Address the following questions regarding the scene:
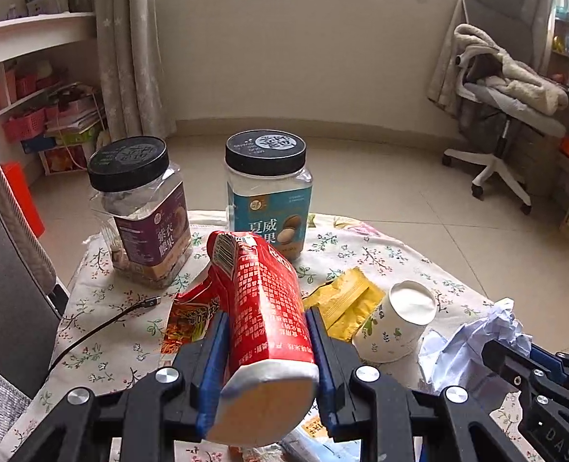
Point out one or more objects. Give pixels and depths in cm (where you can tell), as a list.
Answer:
- floral table (371, 259): 41.9 cm
- red noodle cup (264, 313): 10.1 cm
- office chair (502, 119): 116.6 cm
- black cable (104, 327)

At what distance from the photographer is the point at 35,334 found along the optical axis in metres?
0.275

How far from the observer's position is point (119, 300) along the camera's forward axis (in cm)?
32.6

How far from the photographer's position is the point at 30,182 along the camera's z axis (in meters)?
1.091

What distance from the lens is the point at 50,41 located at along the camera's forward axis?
64.0cm

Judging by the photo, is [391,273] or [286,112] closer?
[391,273]

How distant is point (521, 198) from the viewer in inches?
44.69

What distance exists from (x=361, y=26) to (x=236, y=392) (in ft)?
5.192

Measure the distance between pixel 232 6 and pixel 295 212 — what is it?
51.18 inches

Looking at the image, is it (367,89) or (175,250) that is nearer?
(175,250)

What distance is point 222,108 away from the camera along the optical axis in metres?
1.424

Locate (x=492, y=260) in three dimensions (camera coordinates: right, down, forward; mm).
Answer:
(717, 92, 848)

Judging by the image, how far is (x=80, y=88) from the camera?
0.996m

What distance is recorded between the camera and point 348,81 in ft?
4.501

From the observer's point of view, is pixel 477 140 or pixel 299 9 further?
pixel 477 140

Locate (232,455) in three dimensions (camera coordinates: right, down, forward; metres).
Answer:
(-0.043, 0.196, 0.205)

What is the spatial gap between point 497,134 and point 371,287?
148.5 centimetres

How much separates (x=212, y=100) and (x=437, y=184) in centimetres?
116.2
